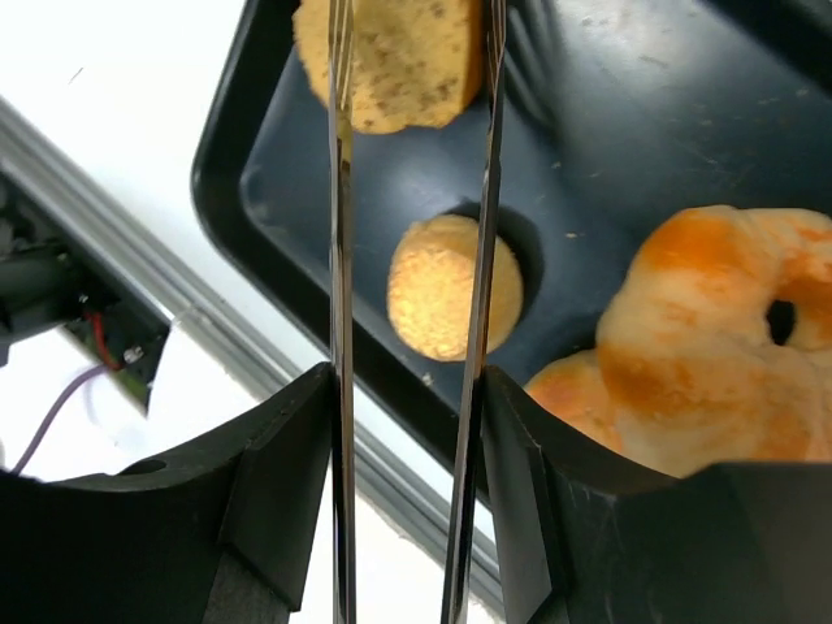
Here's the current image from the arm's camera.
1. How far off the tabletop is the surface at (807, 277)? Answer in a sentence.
Its height is 19mm.
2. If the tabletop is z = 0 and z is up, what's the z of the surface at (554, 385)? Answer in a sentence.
It's 28mm up.
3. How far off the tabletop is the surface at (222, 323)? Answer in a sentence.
Its height is 0mm.
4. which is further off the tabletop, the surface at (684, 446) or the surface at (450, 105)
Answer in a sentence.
The surface at (684, 446) is higher.
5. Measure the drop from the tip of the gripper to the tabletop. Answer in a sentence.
The drop is 108mm.
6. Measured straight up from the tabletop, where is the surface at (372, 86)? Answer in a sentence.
It's 27mm up.
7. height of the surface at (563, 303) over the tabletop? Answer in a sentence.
Its height is 0mm.
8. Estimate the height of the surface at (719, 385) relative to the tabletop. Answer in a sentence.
It's 63mm up.
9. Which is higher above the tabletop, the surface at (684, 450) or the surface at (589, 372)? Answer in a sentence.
It's the surface at (684, 450).
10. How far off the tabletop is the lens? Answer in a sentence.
It's 222mm up.
